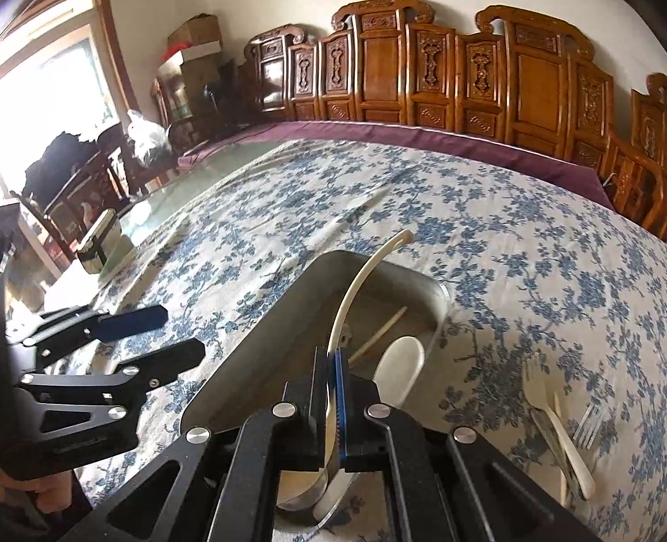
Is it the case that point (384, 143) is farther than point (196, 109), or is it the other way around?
point (196, 109)

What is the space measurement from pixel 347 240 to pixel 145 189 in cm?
155.1

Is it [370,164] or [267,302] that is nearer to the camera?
[267,302]

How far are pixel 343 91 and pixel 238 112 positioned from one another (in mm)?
800

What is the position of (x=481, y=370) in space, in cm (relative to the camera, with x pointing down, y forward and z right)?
(8.3, 19.8, 12.7)

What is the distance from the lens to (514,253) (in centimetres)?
28.7

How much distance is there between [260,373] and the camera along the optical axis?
216mm

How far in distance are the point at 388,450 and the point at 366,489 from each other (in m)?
0.138

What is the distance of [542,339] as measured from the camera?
0.665ft

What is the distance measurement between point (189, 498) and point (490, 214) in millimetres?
428

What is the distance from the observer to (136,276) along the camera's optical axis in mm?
378

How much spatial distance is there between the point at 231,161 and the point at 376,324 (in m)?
0.653

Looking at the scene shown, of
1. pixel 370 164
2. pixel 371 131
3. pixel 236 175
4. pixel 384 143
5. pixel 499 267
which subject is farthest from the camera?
pixel 371 131

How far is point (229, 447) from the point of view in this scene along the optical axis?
0.063 meters

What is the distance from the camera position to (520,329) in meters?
0.217

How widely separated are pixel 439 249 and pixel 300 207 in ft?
0.738

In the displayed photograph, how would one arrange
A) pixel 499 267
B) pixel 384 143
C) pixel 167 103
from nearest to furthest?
pixel 499 267 < pixel 384 143 < pixel 167 103

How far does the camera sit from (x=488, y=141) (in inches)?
33.80

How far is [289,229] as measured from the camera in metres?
0.388

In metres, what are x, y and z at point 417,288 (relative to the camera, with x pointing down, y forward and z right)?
(0.014, 0.225, 0.071)

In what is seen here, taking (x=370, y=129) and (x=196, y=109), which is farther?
(x=196, y=109)

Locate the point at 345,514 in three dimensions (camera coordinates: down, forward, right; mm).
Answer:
(168, 136, 9)

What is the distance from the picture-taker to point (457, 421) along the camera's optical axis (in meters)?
0.173
